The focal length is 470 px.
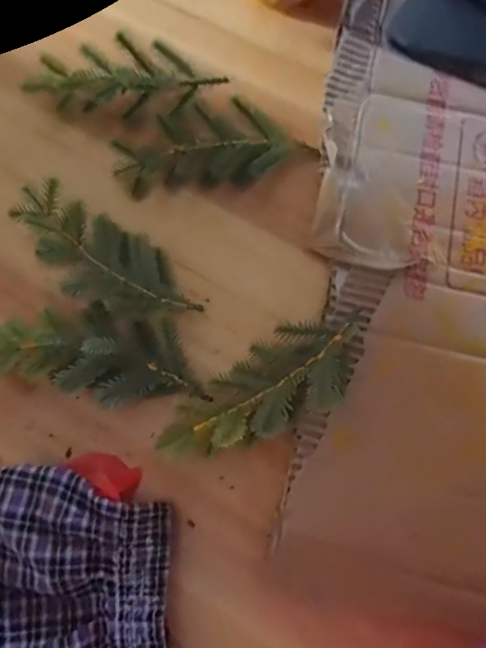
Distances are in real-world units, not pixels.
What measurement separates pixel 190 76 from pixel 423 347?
225 millimetres

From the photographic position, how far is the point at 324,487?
0.249 metres

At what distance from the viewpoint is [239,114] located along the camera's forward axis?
0.291 metres

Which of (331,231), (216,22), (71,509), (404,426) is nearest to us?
(71,509)

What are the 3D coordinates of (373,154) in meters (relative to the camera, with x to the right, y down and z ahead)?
(0.083, -0.108, 0.299)

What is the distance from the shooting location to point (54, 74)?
30.0cm

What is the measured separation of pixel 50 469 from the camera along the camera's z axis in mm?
237

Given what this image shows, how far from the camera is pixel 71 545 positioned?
227mm

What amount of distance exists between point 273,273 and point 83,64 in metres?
0.184

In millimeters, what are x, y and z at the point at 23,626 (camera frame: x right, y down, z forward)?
(-105, 145, 223)

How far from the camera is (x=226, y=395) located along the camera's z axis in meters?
0.254

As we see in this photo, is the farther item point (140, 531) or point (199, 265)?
point (199, 265)

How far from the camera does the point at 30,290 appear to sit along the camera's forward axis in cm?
28.7

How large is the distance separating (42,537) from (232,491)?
0.316ft

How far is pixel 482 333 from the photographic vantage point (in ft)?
0.888

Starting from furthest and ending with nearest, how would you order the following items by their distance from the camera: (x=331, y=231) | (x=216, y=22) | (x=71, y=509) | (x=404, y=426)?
(x=216, y=22)
(x=331, y=231)
(x=404, y=426)
(x=71, y=509)

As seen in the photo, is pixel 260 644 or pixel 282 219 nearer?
pixel 260 644

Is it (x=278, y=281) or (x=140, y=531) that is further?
(x=278, y=281)

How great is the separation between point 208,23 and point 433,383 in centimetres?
29.6

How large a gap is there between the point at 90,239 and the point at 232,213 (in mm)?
88

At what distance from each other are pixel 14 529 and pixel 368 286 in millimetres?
226

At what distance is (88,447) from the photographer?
26.0 cm

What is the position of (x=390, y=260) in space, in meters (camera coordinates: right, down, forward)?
(0.088, -0.038, 0.279)
